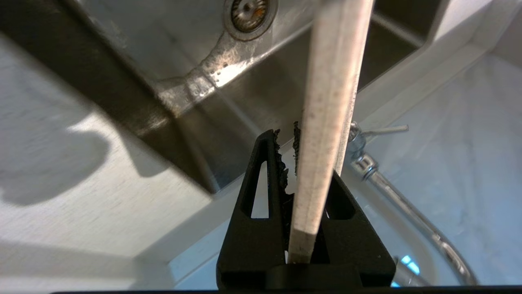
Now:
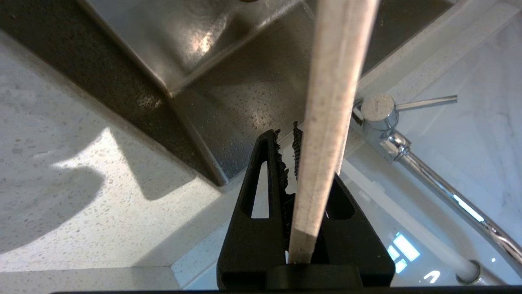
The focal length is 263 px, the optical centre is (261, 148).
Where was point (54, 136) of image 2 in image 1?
[87, 145]
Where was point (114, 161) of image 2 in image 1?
[127, 166]
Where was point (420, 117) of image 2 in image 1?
[393, 142]
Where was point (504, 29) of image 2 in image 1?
[471, 68]
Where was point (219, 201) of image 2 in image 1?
[212, 207]
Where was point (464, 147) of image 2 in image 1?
[430, 170]
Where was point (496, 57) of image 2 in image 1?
[463, 92]
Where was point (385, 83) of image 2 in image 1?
[363, 111]
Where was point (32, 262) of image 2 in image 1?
[60, 239]
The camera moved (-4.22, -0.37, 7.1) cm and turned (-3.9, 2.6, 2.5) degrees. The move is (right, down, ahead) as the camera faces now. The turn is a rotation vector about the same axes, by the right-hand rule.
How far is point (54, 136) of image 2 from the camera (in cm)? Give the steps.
In image 1: (87, 145)
Lens distortion: small
Without the rotation = (87, 145) rotated by (3.9, -2.6, -2.5) degrees = (69, 135)
Parallax in x = 69 - 54 = 15 px
Pixels from centre = 69 - 261 = -192 px
Depth = (focal length * move right - pixels from centre * move ahead) / parallax = (263 * (-4.22) - (-192) * 7.1) / 15 = (-1109.86 - (-1363.2)) / 15 = 253.34 / 15 = 16.9 cm
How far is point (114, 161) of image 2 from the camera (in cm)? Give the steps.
In image 1: (127, 166)
Lens distortion: small
Without the rotation = (127, 166) rotated by (3.9, -2.6, -2.5) degrees = (113, 155)
Parallax in y = 155 - 161 = -6 px, too small to triangulate
Depth ≈ 21.3 cm
